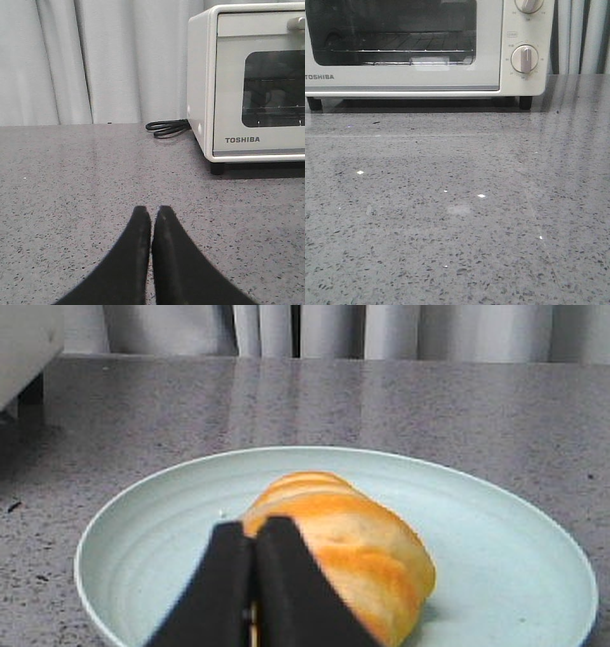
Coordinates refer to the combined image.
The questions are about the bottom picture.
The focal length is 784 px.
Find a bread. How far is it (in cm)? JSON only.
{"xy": [347, 548], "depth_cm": 28.2}
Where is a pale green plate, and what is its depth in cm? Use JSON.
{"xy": [514, 602], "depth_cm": 31.7}
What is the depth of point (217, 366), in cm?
64.9
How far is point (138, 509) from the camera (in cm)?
35.8
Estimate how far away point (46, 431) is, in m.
0.50
